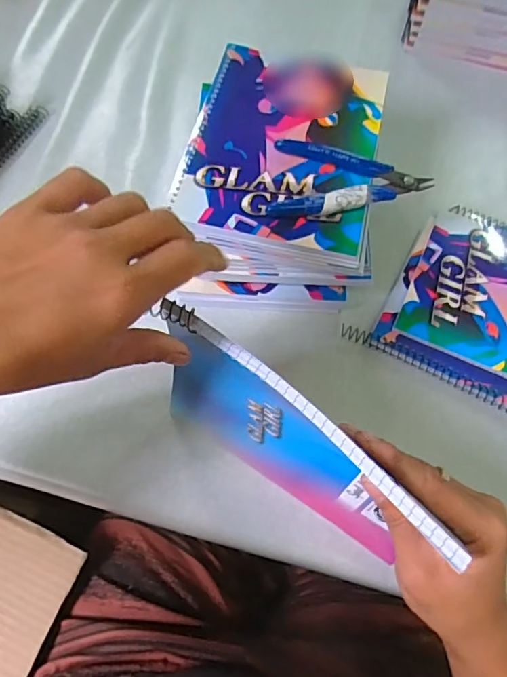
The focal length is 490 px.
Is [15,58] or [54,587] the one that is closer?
[54,587]

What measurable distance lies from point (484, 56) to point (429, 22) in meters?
0.076

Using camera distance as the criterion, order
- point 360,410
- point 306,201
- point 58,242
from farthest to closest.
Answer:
point 360,410 > point 306,201 > point 58,242

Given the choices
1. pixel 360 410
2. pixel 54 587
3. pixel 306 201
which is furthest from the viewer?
pixel 54 587

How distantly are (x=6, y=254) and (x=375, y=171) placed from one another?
10.88 inches

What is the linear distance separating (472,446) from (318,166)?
24.8 cm

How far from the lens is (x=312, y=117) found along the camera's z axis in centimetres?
40.1

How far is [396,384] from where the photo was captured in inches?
15.62

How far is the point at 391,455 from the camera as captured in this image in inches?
9.68

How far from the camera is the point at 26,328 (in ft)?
0.606

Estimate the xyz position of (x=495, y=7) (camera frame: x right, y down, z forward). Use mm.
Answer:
(262, -359, 527)

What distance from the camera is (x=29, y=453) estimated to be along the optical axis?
37.3cm

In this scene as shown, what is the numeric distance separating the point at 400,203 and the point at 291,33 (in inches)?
10.85

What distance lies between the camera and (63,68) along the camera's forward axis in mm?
541

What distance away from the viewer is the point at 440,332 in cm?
40.4

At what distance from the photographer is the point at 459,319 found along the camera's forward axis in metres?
0.409

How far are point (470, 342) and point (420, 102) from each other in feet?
0.998

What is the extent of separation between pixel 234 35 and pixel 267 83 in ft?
0.714

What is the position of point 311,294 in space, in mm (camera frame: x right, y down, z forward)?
(50, -38, 418)

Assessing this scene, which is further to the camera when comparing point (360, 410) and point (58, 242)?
point (360, 410)

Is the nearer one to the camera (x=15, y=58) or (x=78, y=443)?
(x=78, y=443)

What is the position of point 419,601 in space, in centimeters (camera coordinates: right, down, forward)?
(8.7, 13.8, 25.5)

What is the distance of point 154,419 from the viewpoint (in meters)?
0.381
